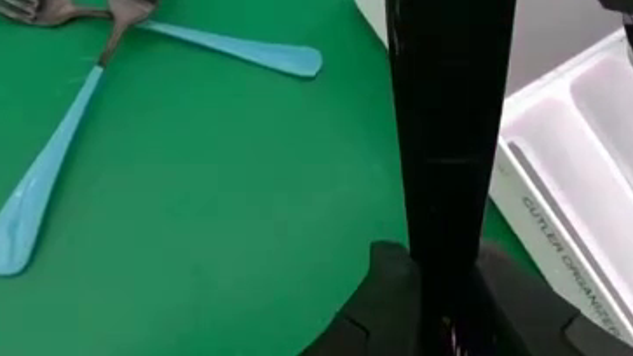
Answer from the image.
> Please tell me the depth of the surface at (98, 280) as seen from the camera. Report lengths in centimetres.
24.4 centimetres
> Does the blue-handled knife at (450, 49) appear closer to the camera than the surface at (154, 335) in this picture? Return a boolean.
true
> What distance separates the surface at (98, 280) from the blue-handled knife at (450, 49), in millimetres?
214 millimetres
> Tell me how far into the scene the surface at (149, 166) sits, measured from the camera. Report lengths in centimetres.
26.5 centimetres
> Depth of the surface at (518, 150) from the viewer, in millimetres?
314 millimetres
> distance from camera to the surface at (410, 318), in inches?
2.9 inches
